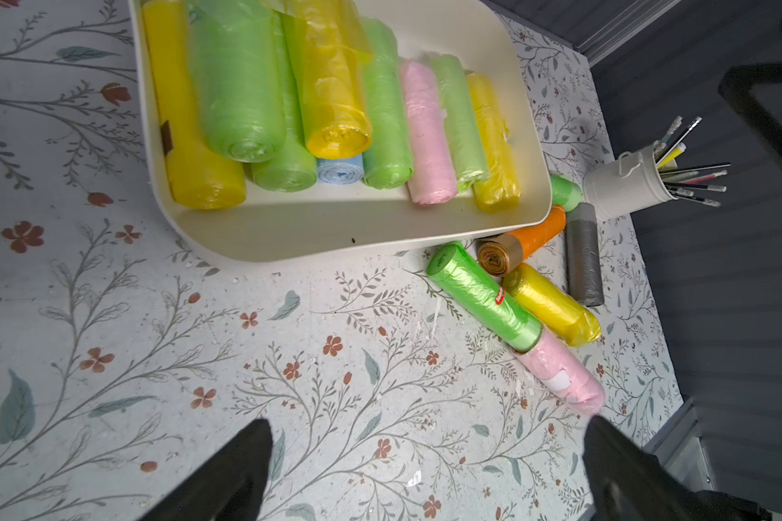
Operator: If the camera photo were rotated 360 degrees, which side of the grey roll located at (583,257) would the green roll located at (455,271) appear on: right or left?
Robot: left
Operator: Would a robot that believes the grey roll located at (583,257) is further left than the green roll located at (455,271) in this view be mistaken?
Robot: yes
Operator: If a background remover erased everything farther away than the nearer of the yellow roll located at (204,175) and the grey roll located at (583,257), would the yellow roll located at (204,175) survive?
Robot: yes
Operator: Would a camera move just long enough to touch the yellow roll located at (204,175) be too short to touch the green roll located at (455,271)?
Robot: yes
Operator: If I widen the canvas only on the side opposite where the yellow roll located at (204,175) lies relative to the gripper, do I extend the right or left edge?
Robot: right
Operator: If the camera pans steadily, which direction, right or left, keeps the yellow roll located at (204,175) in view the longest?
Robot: left
